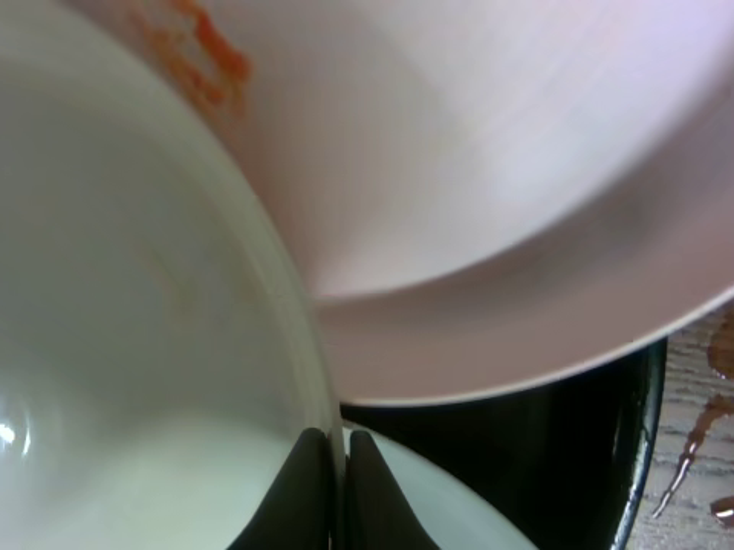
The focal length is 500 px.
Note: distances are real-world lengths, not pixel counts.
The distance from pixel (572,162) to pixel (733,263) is 3.3 centimeters.
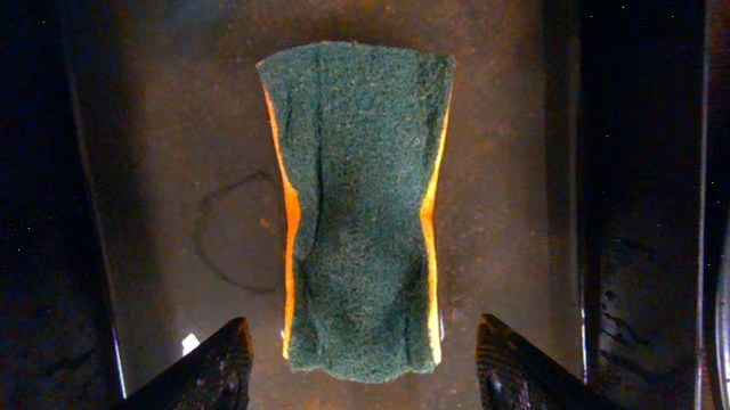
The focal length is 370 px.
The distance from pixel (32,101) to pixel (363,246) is 11.3 centimeters.
